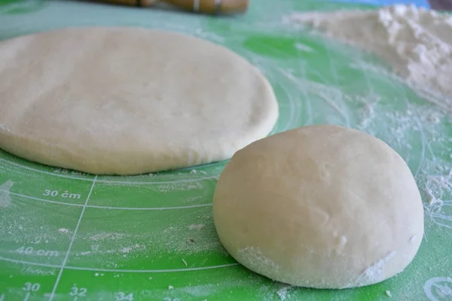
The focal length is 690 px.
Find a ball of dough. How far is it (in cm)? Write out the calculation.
Position in the image: (320, 208)
Endpoints: (215, 199), (422, 218)
Size in pixels = sqrt((422 - 215)**2 + (218 - 199)**2) = 208 px
Physical size ~ 10.0 cm
Distance from the camera = focal length * physical size / size in pixels = 690 * 10.0 / 208 = 33.2 cm
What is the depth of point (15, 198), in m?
0.369
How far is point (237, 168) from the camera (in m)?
0.346
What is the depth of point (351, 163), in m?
0.339
